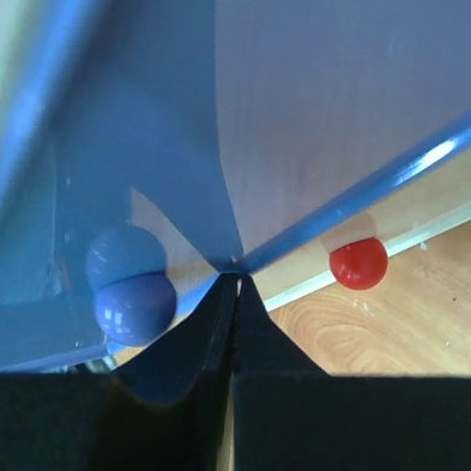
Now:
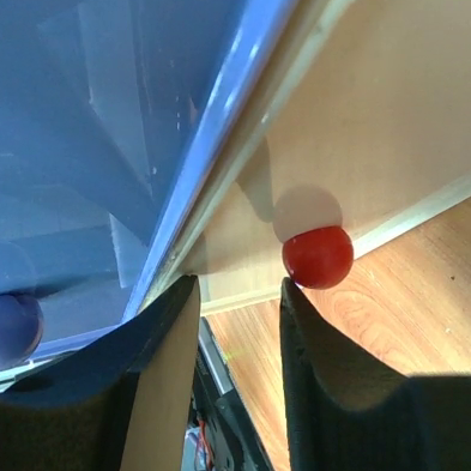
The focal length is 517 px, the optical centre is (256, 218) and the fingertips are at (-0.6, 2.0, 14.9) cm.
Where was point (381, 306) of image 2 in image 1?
[375, 333]
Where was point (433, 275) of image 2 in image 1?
[433, 299]
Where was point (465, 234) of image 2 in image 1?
[466, 263]
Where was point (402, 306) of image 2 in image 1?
[399, 330]
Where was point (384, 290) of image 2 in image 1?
[379, 319]
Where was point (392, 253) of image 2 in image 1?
[390, 286]
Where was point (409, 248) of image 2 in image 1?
[409, 279]
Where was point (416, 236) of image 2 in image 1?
[416, 269]
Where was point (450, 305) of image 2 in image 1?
[450, 322]
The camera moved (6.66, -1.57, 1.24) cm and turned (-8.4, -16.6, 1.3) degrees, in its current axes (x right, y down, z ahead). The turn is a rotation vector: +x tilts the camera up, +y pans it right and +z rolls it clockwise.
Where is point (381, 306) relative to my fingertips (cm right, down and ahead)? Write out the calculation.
Same point in image 1: (375, 333)
Lens distortion: small
With the camera's turn undone = (375, 333) rotated by (8.4, 16.6, -1.3) degrees = (547, 259)
Shift in x = 547 - 381 = 166 px
Pixels from centre = 547 - 256 = 291 px
Depth = (focal length · move right - pixels from centre · move ahead) / shift = (517 · 6.66 - 291 · 1.24) / 166 = (3443.22 - 360.84) / 166 = 3082.38 / 166 = 18.6 cm
Right of the camera = (x - centre x) · depth / focal length = (381 - 256) · 18.6 / 517 = 4.5 cm
Down from the camera = (y - centre y) · depth / focal length = (306 - 218) · 18.6 / 517 = 3.2 cm
From the fingertips = (right, down, depth) - fingertips = (4.5, 3.2, 18.6) - (-0.6, 2.0, 14.9) = (5.1, 1.2, 3.7) cm
Would the fingertips close on that exact spot? no
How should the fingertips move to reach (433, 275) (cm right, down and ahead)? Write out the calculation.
Same point in image 1: (433, 299)
Lens distortion: small
With the camera's turn undone = (433, 299) rotated by (8.4, 16.6, -1.3) degrees = (622, 222)
Shift in x = 622 - 433 = 189 px
Pixels from centre = 622 - 256 = 366 px
Depth = (focal length · move right - pixels from centre · move ahead) / shift = (517 · 6.66 - 366 · 1.24) / 189 = (3443.22 - 453.84) / 189 = 2989.38 / 189 = 15.8 cm
Right of the camera = (x - centre x) · depth / focal length = (433 - 256) · 15.8 / 517 = 5.4 cm
Down from the camera = (y - centre y) · depth / focal length = (275 - 218) · 15.8 / 517 = 1.7 cm
From the fingertips = (right, down, depth) - fingertips = (5.4, 1.7, 15.8) - (-0.6, 2.0, 14.9) = (6.0, -0.3, 0.9) cm
Would the fingertips close on that exact spot? no
